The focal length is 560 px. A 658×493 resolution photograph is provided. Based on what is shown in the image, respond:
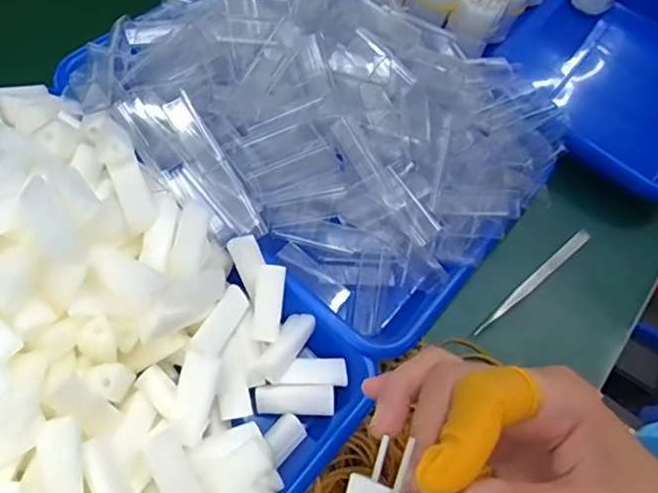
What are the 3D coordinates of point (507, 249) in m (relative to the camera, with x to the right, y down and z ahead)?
(0.131, 0.002, 0.440)

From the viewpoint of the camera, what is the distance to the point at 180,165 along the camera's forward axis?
1.133 feet

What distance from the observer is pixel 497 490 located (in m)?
0.208

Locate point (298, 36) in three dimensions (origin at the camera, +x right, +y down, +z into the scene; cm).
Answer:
(-2.3, -15.3, 40.0)

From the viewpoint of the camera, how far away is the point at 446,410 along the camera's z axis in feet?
0.743

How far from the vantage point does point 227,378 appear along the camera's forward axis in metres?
0.317

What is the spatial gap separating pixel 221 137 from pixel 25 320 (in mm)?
183

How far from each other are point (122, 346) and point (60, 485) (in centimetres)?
7.4

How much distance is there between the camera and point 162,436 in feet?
0.886

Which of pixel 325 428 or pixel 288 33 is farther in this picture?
pixel 288 33

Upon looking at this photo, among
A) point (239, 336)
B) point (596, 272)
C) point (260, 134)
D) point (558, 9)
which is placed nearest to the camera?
point (239, 336)

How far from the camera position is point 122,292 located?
0.893 feet

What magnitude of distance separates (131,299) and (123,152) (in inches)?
3.32

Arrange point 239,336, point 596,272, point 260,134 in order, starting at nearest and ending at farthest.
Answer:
1. point 239,336
2. point 260,134
3. point 596,272

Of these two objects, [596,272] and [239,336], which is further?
[596,272]

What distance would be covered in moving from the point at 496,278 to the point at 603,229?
10.7cm

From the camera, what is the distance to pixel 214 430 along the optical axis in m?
0.312

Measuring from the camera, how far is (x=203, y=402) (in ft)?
0.927

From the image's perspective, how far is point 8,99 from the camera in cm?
34.0

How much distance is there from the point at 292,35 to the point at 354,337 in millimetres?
221

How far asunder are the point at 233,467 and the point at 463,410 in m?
0.130

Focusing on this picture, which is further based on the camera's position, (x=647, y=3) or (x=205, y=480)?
(x=647, y=3)

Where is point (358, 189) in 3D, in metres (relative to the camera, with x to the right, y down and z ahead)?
(0.017, -0.037, 0.370)
